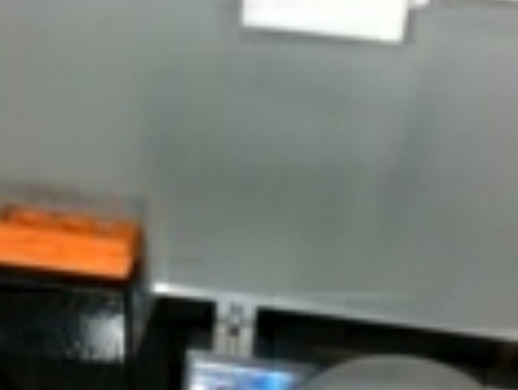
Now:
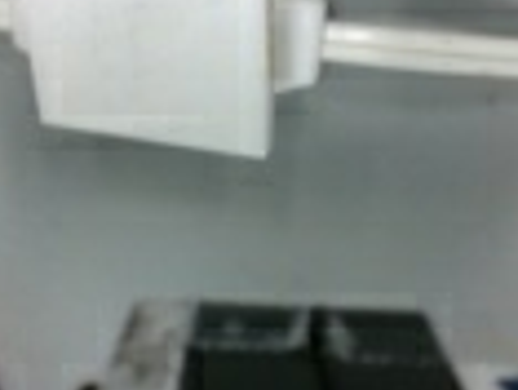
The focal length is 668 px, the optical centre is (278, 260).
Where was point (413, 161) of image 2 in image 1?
[487, 77]
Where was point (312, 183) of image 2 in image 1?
[409, 94]
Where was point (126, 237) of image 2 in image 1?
[264, 137]
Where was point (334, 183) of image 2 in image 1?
[426, 95]
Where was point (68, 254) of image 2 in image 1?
[218, 151]
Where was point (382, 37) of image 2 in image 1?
out of view
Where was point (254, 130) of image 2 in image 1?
[393, 23]
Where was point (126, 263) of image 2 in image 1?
[260, 160]
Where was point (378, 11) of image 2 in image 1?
out of view
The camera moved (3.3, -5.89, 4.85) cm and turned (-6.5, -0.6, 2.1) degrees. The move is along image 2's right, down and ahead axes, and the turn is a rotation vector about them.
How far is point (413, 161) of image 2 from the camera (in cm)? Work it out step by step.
In image 1: (487, 77)
Lens distortion: small
Without the rotation = (487, 77) rotated by (6.5, 0.6, -2.1) degrees = (495, -16)
Disparity in y = -16 - 161 = -177 px
Pixels from centre = -16 - 260 = -276 px
Depth = (focal length * move down - pixels from centre * move ahead) / disparity = (668 * (-5.89) - (-276) * 4.85) / (-177) = (-3934.52 - (-1338.6)) / (-177) = -2595.92 / (-177) = 14.7 cm
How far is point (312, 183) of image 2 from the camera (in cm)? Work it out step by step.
In image 1: (409, 94)
Lens distortion: small
Without the rotation = (409, 94) rotated by (6.5, 0.6, -2.1) degrees = (413, 5)
Disparity in y = 5 - 183 = -178 px
Pixels from centre = 5 - 260 = -255 px
Depth = (focal length * move down - pixels from centre * move ahead) / disparity = (668 * (-5.89) - (-255) * 4.85) / (-178) = (-3934.52 - (-1236.75)) / (-178) = -2697.77 / (-178) = 15.2 cm
